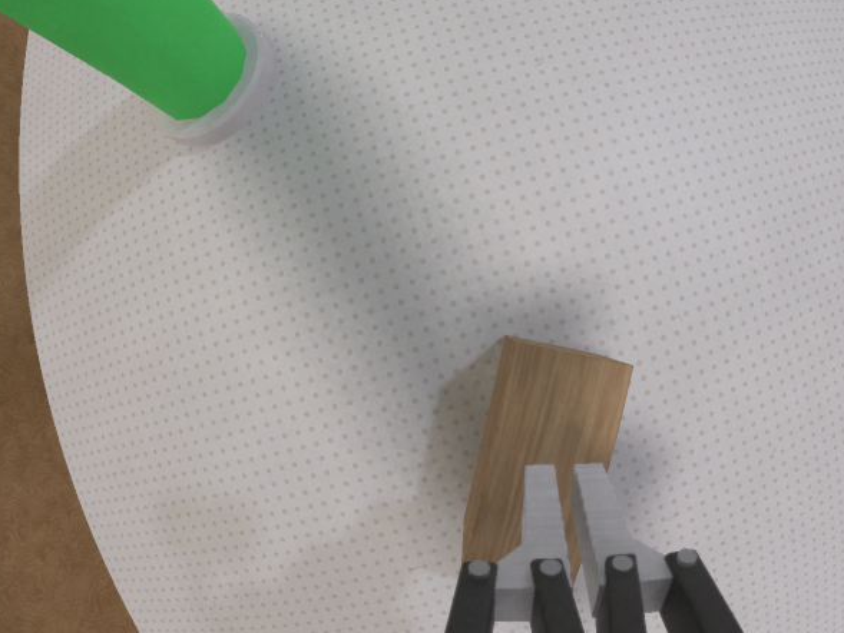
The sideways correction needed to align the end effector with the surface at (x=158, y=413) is 0.229 m left.
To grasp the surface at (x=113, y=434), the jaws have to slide left.
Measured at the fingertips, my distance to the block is 0.059 m.
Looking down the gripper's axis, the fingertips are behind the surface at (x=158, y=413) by 0.108 m.
